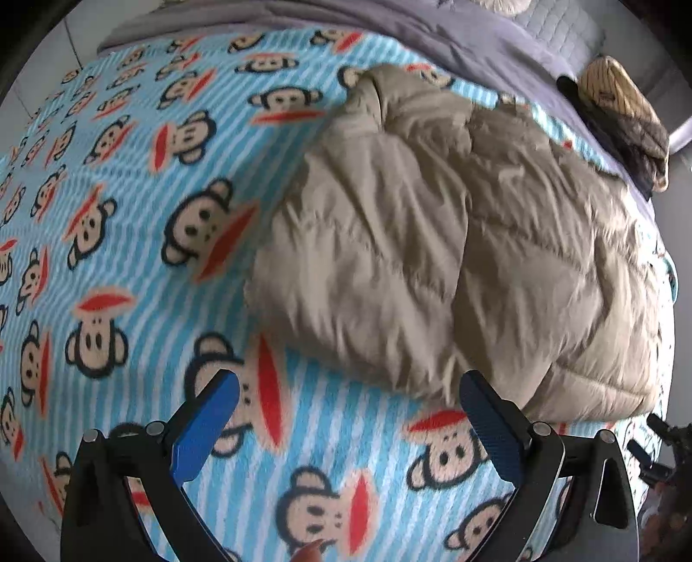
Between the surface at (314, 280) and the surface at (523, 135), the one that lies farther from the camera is the surface at (523, 135).
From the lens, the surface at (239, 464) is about 13.8 centimetres away.
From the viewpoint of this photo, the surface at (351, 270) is 13.0 centimetres away.
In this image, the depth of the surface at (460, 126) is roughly 17.3 centimetres.
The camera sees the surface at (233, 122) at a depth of 19.8 centimetres.
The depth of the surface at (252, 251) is 17.5 centimetres.
